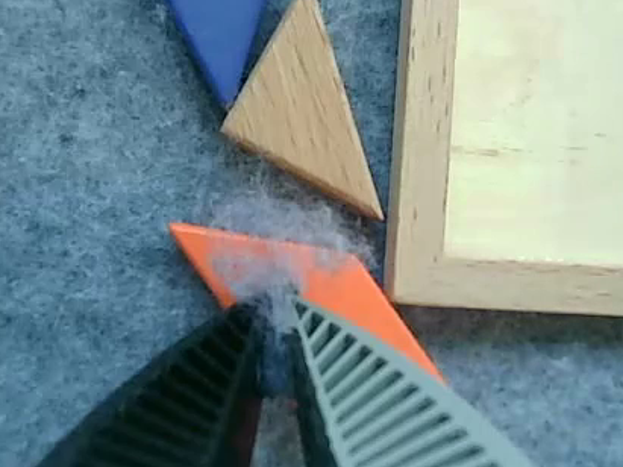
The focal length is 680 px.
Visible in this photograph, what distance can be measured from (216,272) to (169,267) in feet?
0.038

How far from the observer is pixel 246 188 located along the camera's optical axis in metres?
0.131

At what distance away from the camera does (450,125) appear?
12.7cm

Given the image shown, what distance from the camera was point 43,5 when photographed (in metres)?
0.128

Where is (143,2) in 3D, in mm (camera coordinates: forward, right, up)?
(130, -32, 44)

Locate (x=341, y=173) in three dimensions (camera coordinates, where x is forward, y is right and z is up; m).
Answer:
(0.125, 0.006, 0.011)

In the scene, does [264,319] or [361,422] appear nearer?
[361,422]

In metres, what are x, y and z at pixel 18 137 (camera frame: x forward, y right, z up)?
(0.127, -0.054, 0.018)

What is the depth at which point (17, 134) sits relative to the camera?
0.417 feet

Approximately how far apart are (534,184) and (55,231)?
9.3 centimetres

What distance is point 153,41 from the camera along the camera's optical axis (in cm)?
13.0

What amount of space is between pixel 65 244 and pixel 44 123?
2.3cm

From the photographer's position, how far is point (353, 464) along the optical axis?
8.4 centimetres

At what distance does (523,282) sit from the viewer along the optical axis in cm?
12.8

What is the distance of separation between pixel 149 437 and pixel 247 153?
5.9cm

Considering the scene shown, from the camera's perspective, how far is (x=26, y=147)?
0.417 ft

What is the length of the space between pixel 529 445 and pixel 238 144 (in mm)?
82

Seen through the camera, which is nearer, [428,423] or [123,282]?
[428,423]

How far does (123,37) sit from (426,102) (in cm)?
5.9

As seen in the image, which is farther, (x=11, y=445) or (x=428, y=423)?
(x=11, y=445)

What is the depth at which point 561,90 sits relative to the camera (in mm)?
138
